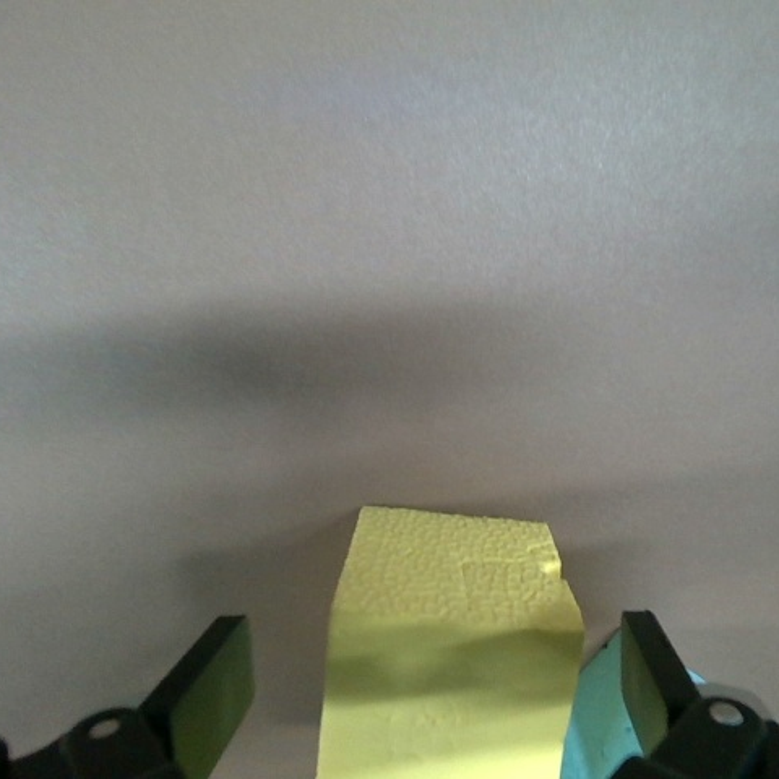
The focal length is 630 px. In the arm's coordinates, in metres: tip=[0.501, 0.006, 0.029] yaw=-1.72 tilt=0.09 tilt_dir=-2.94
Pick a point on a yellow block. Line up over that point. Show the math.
Yellow block: pixel (453, 641)
Where the gripper would land: (438, 620)
Error right in the image: about 0.004 m
Error up in the image: about 0.011 m, after correcting for the viewing angle (in raw pixels, the point is below the landing spot)
Image right, in the arm's axes = (cos(yaw), sin(yaw)) = (cos(-1.72), sin(-1.72)) = (-0.149, -0.989)
Image up, in the arm's axes = (-sin(yaw), cos(yaw)) = (0.989, -0.149)
Move = error right * image right + error up * image up = 0.004 * (-0.149, -0.989) + 0.011 * (0.989, -0.149) = (0.010, -0.006) m
New position = tip + move = (0.501, 0.006) + (0.010, -0.006) = (0.511, 0.000) m
Length of the move = sqrt(0.010^2 + (-0.006)^2) = 0.012 m
Lined up to begin with (within 0.02 m)? 0.012 < 0.02, so yes
